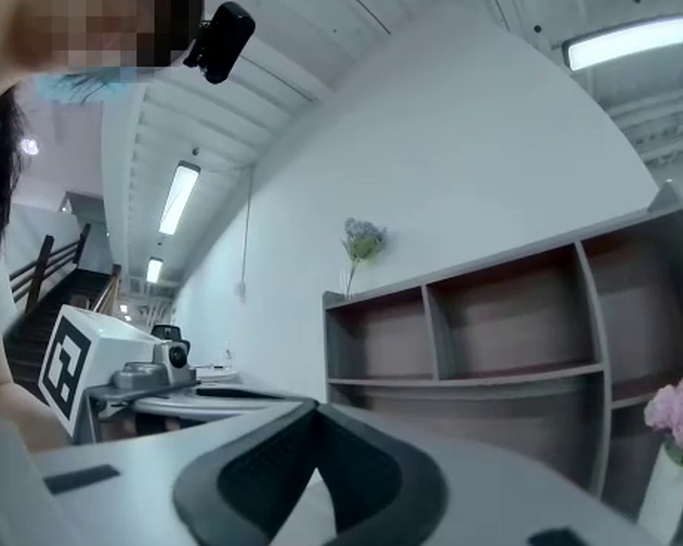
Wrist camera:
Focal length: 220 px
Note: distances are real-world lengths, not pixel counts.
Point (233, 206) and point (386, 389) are 215.4 cm apart.
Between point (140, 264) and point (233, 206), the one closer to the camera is point (233, 206).
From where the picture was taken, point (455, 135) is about 65.8 cm away.
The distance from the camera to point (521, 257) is 35.5 cm.
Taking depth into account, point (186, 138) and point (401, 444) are 234.8 cm apart.
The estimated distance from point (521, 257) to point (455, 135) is 52.4 cm.
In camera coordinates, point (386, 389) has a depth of 58.8 cm.
